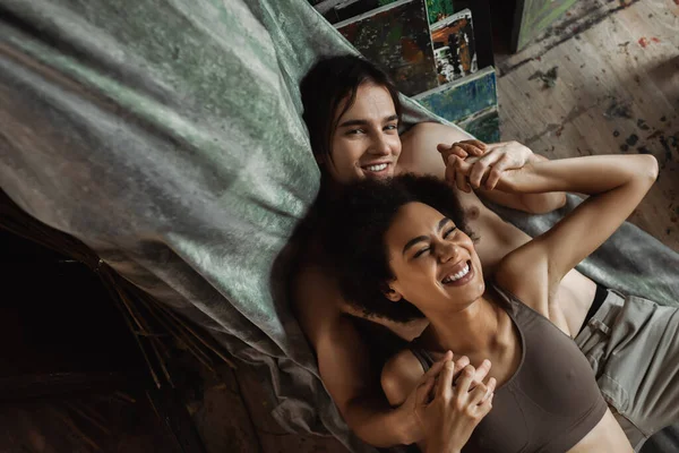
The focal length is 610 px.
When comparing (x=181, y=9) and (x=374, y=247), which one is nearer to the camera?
(x=181, y=9)

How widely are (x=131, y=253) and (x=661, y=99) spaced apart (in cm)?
202

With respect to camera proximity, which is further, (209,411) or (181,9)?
(209,411)

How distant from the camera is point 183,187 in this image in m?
1.21

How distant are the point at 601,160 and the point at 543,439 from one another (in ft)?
2.30

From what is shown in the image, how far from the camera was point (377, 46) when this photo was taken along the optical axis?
1.88 m

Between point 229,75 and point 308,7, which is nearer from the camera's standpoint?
point 229,75

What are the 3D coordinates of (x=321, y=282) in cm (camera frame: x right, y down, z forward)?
(-5, 15, 167)

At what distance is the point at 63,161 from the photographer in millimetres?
1070

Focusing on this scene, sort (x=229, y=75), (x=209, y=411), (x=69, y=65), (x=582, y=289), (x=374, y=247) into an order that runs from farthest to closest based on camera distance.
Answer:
(x=209, y=411), (x=582, y=289), (x=374, y=247), (x=229, y=75), (x=69, y=65)

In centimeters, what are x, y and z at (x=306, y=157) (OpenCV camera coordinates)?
(-8, -17, 152)

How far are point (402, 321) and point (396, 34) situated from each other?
86 cm

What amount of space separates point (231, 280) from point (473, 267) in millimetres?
565

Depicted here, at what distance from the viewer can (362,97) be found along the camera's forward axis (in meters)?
1.65

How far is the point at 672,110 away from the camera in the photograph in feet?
7.50

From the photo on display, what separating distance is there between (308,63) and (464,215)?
612 mm

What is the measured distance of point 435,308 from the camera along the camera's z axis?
1397mm

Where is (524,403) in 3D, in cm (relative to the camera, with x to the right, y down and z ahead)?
(44, 42, 144)

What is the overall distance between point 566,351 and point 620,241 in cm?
57

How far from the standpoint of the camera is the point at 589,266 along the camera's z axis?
1.85m

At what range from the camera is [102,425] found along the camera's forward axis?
1.90 metres

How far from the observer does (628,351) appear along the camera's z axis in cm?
163

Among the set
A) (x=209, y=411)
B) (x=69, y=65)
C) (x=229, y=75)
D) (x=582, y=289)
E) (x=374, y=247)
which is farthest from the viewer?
(x=209, y=411)
